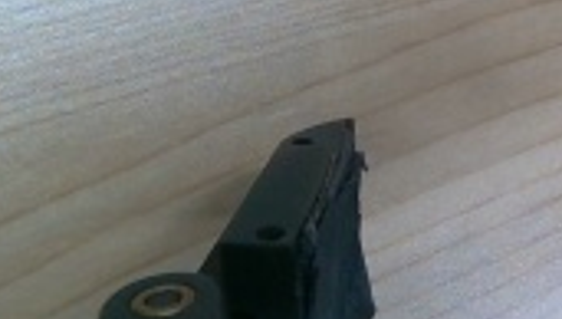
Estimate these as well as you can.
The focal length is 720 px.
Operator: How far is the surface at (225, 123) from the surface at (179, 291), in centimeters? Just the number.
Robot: 4.7
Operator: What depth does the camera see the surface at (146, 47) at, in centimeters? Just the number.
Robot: 11.6
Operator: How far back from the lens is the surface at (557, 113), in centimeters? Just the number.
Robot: 13.4
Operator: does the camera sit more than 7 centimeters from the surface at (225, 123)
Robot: Yes
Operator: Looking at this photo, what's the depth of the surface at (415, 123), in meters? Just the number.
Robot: 0.127
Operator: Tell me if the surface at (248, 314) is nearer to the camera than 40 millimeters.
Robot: No
